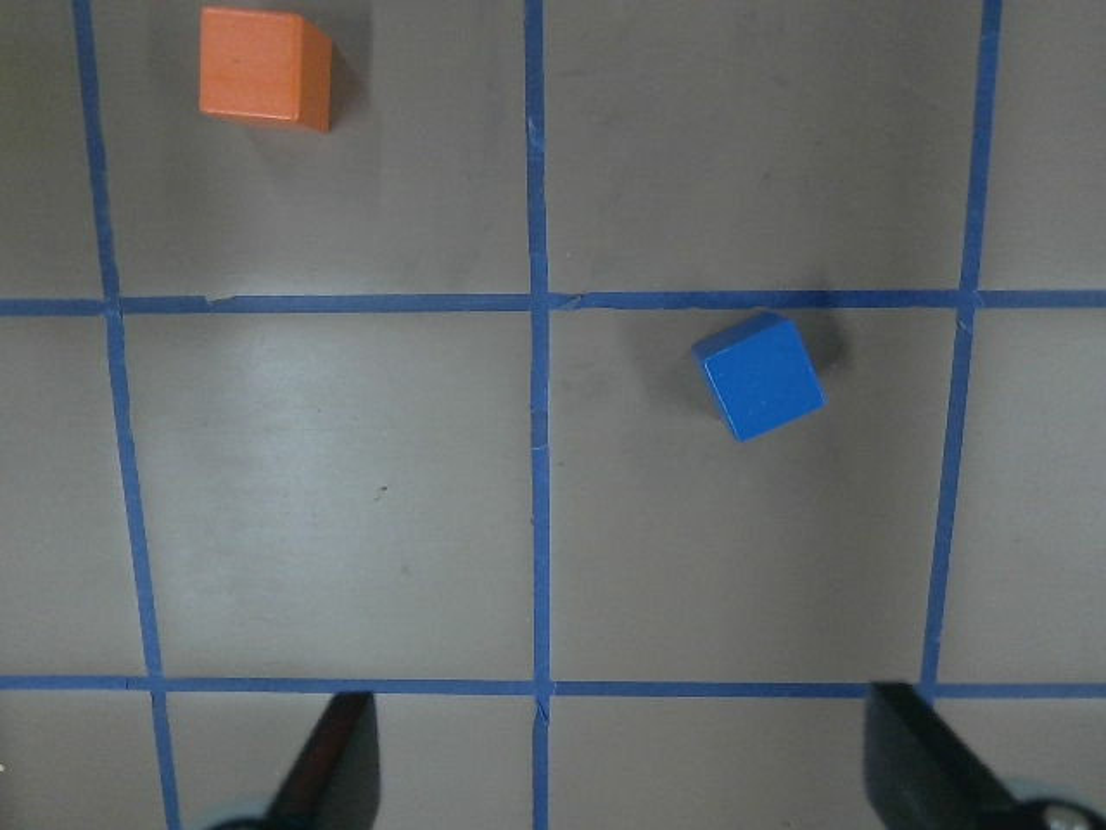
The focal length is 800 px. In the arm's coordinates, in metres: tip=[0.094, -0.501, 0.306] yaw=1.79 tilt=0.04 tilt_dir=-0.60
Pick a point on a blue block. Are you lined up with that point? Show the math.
Blue block: at (757, 370)
Spot straight below the gripper: (595, 438)
Gap right in the picture ≈ 0.081 m
Gap up in the picture ≈ 0.043 m
Picture right, in the arm's axes = (cos(yaw), sin(yaw)) = (cos(1.79), sin(1.79)) = (-0.217, 0.976)
Picture up, in the arm's axes = (-sin(yaw), cos(yaw)) = (-0.976, -0.217)
Move = gap right * picture right + gap up * picture up = 0.081 * (-0.217, 0.976) + 0.043 * (-0.976, -0.217) = (-0.060, 0.070) m
Goal = tip + move = (0.094, -0.501) + (-0.060, 0.070) = (0.034, -0.431) m
Length of the move = sqrt((-0.060)^2 + 0.070^2) = 0.092 m
Lined up (within 0.02 m)? 0.092 >= 0.02, so no
